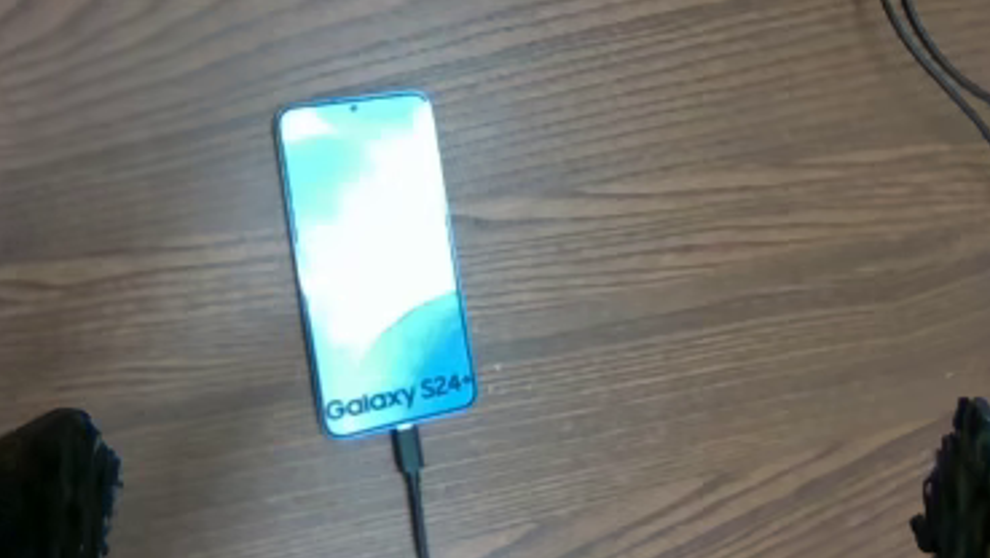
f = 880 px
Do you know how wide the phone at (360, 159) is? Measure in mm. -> 76 mm
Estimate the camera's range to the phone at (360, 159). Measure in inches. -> 16.7 in
